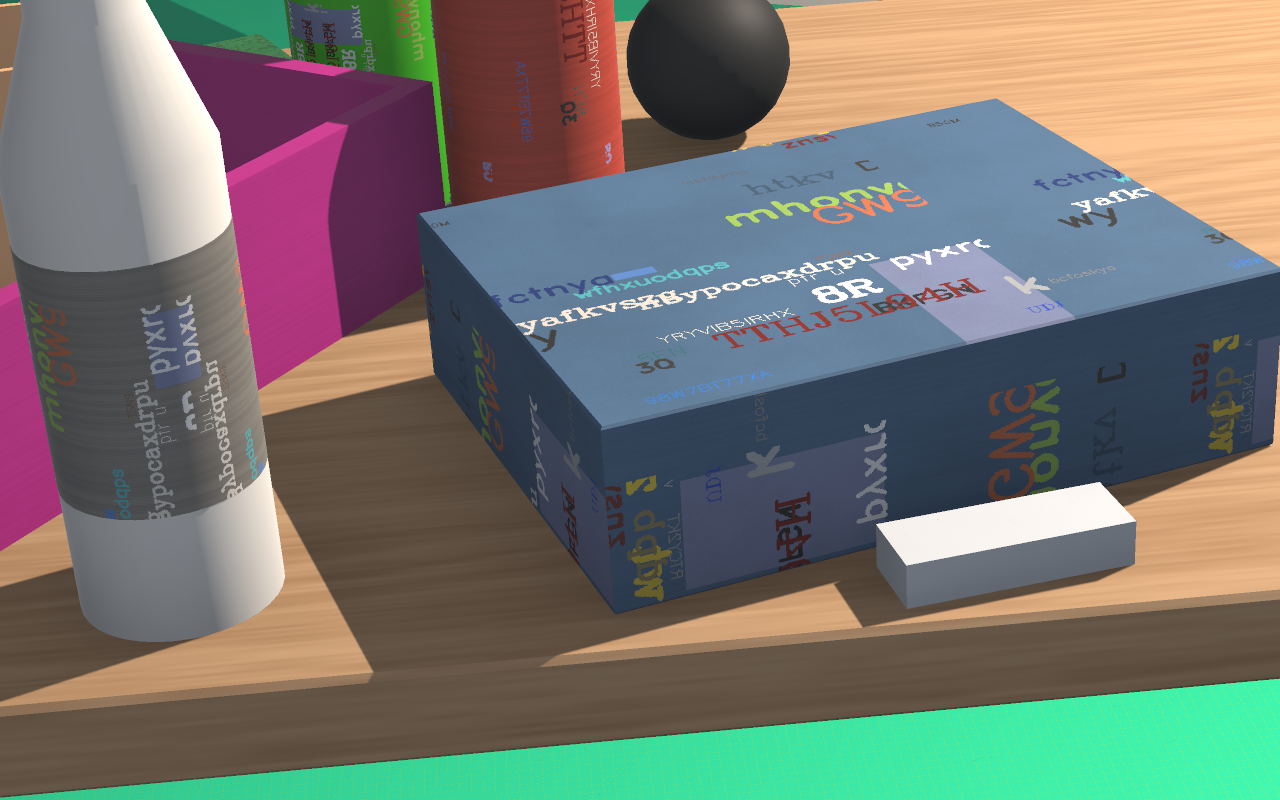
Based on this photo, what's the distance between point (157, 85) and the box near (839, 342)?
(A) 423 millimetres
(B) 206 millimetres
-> B
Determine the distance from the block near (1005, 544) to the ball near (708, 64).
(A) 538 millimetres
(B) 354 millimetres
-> B
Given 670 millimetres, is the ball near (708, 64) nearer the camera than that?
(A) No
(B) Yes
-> A
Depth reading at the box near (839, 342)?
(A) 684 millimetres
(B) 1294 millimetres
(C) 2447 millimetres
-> A
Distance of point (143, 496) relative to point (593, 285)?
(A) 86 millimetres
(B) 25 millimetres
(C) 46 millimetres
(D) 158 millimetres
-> D
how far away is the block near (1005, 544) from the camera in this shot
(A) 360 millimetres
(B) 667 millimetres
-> B
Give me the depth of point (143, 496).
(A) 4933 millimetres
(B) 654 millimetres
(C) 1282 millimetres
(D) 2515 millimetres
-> B
